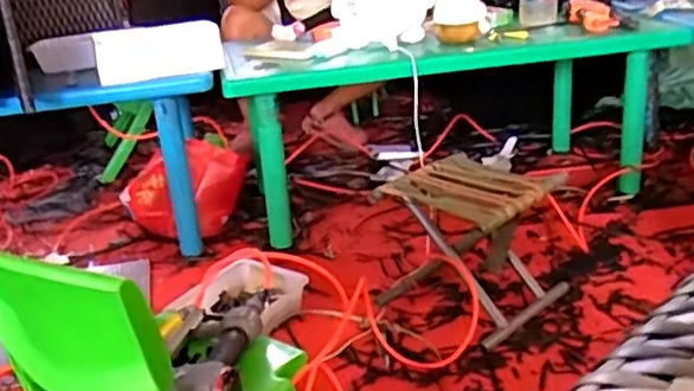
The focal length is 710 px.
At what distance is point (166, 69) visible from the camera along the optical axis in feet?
5.790

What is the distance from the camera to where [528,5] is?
2.042 m

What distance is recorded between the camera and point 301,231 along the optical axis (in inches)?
79.15

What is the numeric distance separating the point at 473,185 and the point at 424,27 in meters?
0.594

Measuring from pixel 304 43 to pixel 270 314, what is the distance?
0.796m

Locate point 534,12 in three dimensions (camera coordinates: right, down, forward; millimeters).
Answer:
(539, -525, 2045)

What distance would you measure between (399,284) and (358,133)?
128.2cm

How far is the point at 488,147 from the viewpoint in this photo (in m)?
2.539

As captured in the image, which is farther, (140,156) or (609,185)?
(140,156)

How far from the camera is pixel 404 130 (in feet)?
9.257

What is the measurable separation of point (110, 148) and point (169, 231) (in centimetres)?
79.7

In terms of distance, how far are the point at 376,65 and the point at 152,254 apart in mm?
812

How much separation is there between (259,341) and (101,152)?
1.963 meters

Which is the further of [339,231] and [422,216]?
[339,231]

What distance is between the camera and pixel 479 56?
1.822 m

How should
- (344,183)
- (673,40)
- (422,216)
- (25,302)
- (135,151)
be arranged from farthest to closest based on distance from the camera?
(135,151) > (344,183) > (673,40) > (422,216) > (25,302)

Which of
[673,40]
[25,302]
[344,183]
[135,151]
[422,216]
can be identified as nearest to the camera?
[25,302]

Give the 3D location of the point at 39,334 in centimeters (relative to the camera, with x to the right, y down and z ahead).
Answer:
(-39.0, 17.7, 90.4)

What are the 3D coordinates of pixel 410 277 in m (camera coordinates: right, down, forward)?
(0.146, 0.190, 1.643)

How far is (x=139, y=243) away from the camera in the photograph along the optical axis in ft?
6.699

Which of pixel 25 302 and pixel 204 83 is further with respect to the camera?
pixel 204 83

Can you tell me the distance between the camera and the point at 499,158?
2451 millimetres

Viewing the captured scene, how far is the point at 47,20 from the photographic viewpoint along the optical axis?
200.2 centimetres
